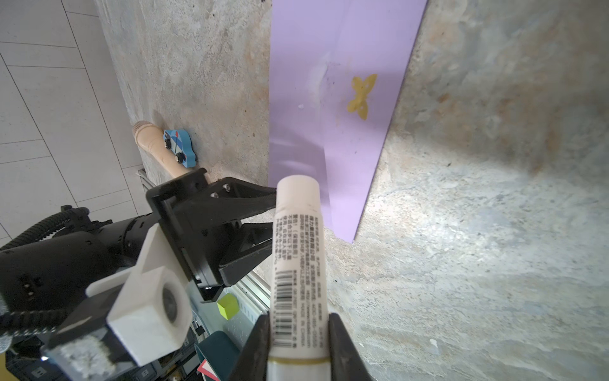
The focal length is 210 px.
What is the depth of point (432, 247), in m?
0.151
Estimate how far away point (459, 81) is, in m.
0.113
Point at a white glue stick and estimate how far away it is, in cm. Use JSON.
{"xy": [299, 355], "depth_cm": 7.4}
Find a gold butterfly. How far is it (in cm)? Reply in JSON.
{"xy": [362, 86], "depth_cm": 14.3}
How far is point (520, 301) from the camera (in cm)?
12.7
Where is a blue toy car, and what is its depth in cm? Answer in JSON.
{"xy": [176, 137], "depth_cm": 34.3}
